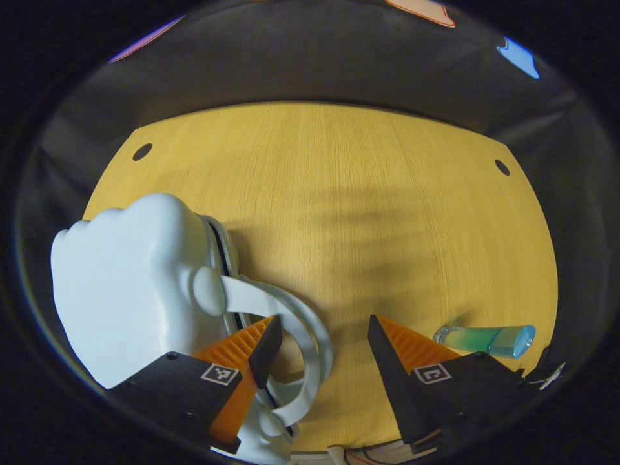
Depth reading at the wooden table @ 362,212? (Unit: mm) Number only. 247
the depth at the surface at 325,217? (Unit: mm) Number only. 245
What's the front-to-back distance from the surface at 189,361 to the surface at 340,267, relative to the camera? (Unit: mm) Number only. 161
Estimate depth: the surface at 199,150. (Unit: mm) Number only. 284
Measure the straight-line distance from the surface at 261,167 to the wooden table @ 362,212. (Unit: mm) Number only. 154
